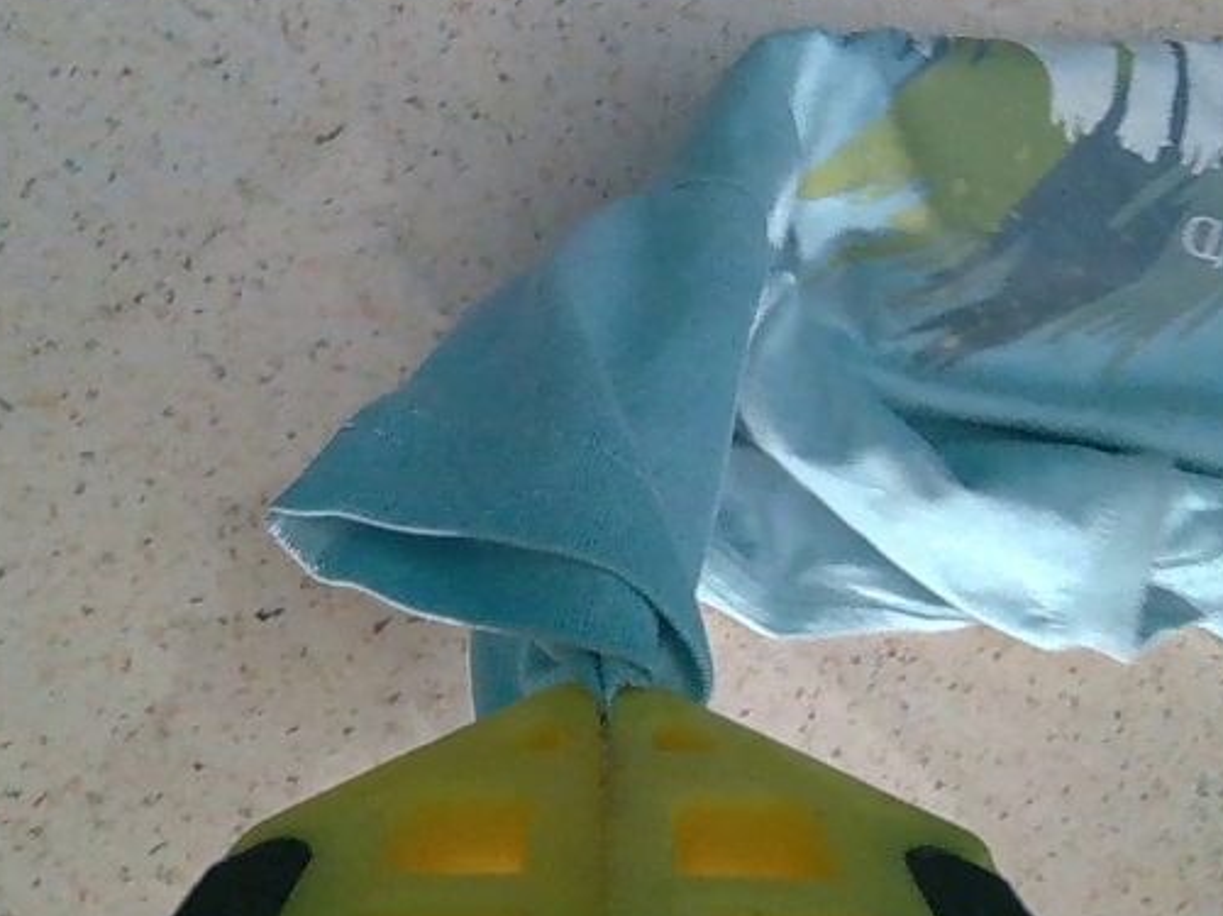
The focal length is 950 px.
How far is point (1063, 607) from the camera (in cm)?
25.2
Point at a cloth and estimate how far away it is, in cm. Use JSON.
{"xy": [970, 330], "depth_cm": 27.6}
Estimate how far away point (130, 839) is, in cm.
20.8
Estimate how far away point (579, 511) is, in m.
0.126
